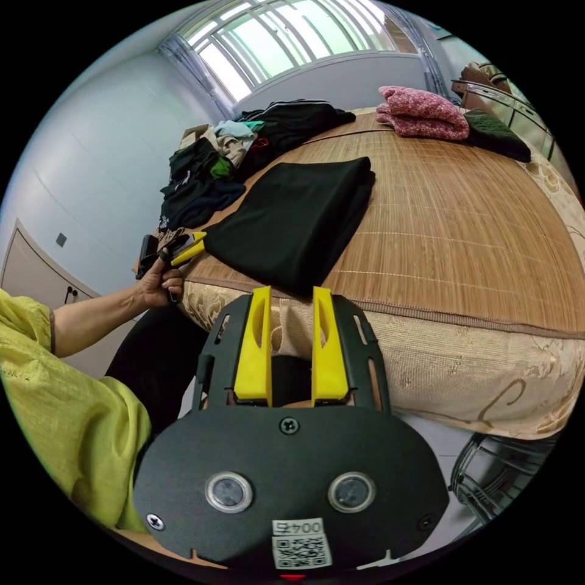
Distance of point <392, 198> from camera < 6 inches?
No

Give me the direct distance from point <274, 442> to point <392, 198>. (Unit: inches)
~11.6 inches

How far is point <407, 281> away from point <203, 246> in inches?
~15.0 inches

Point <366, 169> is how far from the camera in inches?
~8.9 inches

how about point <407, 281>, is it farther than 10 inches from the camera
No

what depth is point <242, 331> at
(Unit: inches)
~3.3 inches

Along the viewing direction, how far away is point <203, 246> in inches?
~13.3 inches

